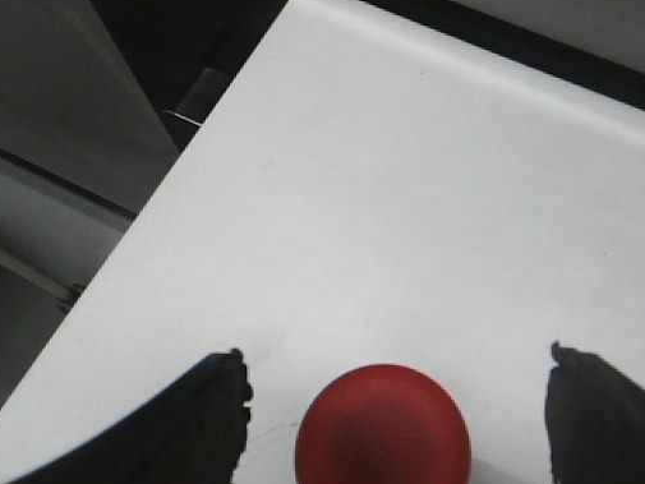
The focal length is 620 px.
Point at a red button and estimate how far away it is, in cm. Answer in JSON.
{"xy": [383, 448], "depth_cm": 13.6}
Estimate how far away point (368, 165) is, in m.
0.247
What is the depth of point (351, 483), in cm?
13.3
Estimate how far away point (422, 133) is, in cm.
25.3
